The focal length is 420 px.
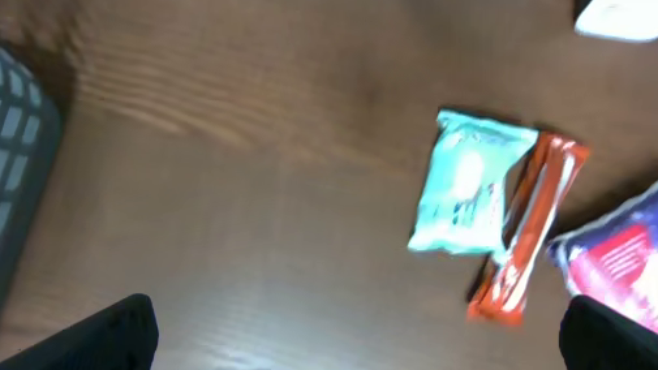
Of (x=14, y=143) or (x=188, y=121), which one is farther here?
(x=188, y=121)

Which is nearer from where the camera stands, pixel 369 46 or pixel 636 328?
pixel 636 328

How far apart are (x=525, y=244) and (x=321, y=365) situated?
201mm

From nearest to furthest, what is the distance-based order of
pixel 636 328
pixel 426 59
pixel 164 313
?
pixel 636 328 → pixel 164 313 → pixel 426 59

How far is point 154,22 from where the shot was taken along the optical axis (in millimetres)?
403

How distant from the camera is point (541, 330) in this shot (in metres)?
0.367

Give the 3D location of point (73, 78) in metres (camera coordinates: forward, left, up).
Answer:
(0.397, 0.232, 0.097)

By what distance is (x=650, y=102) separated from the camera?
15.35 inches

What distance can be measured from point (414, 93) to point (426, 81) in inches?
0.65

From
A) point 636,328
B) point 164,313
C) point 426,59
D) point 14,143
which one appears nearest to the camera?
point 636,328

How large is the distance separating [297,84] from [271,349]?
0.236 meters

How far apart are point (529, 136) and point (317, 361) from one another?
0.267 meters

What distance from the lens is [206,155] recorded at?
387 mm

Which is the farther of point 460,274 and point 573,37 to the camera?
point 573,37

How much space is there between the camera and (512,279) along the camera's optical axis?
0.349 m

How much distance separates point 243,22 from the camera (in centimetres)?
40.2

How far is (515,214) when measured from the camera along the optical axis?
1.156 feet

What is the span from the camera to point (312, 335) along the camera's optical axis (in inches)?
14.52

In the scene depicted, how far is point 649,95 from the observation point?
15.39 inches

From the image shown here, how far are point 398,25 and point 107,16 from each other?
0.901 feet

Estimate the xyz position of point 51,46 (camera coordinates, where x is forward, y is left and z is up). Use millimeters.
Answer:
(401, 255, 128)

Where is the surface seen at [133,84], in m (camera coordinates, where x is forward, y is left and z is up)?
(0.396, 0.178, 0.093)

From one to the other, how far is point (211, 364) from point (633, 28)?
0.481 m
